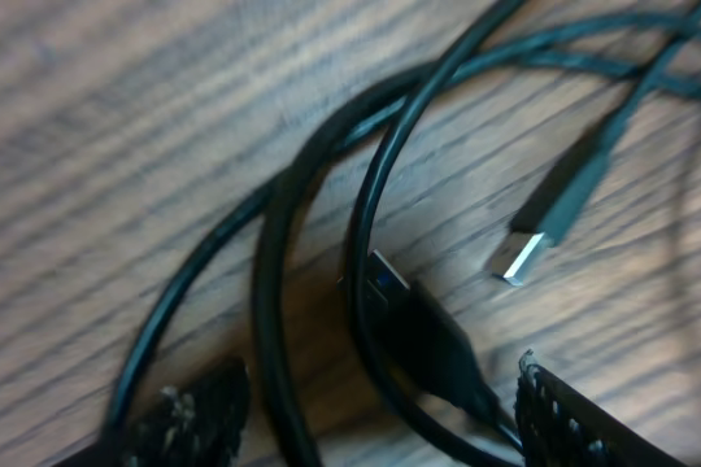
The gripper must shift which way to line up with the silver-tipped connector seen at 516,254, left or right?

right

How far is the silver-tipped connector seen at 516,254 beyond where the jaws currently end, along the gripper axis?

2.1 centimetres

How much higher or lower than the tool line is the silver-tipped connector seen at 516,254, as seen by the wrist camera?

2.2 centimetres up

